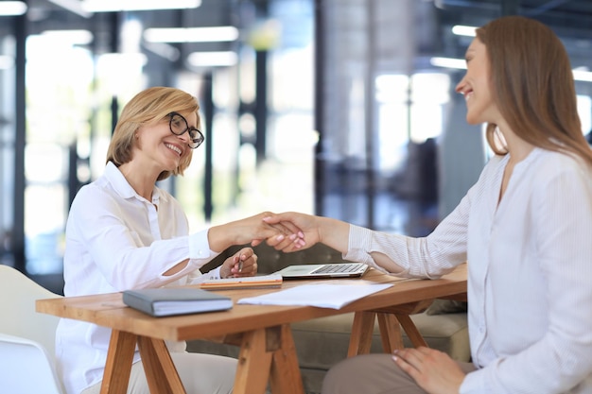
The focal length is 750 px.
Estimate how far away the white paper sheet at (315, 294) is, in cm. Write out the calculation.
Opposite edges: (237, 303), (392, 284)
Actual span ≈ 39.0 cm
Apparent span = √((392 - 237)² + (303 - 284)²) = 156 px
Depth = focal length · actual span / apparent span = 750 · 39.0 / 156 = 187.5 cm
